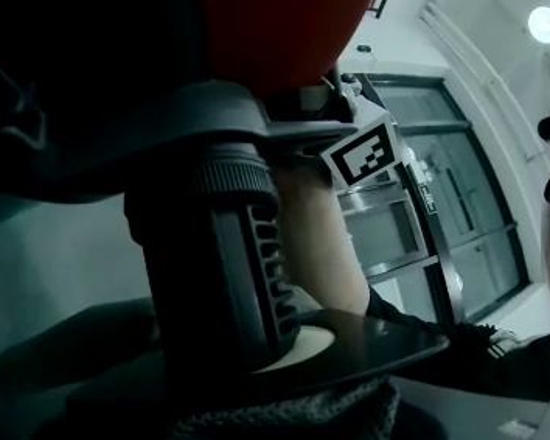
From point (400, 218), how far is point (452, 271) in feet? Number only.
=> 2.7
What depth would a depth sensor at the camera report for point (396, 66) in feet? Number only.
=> 9.9
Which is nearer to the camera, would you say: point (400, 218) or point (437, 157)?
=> point (400, 218)
